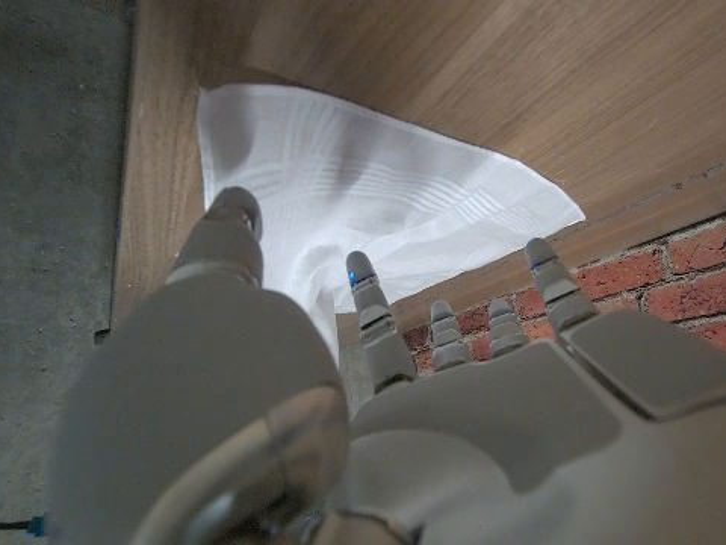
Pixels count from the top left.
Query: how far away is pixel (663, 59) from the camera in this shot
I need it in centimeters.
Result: About 16.5 centimeters.
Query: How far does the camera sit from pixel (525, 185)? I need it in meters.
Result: About 0.262 meters.
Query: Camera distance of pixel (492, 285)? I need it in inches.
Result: About 25.2 inches.
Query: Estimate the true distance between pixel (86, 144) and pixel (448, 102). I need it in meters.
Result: About 0.989 meters.
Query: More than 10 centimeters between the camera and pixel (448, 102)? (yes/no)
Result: Yes.
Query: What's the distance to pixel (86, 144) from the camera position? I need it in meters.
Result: About 0.866 meters.
